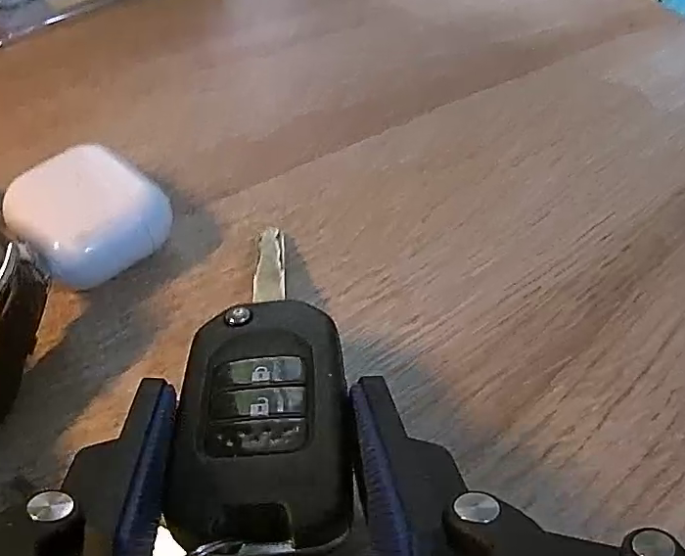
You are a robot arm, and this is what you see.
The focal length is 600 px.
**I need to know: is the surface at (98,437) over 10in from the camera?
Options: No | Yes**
No

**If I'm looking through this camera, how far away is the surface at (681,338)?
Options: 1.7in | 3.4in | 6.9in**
6.9in

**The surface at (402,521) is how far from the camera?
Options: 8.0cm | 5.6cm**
8.0cm

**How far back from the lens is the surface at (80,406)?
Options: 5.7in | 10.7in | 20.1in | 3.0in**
5.7in

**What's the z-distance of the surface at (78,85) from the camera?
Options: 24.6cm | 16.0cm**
24.6cm

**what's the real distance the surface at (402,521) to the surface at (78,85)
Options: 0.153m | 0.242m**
0.242m

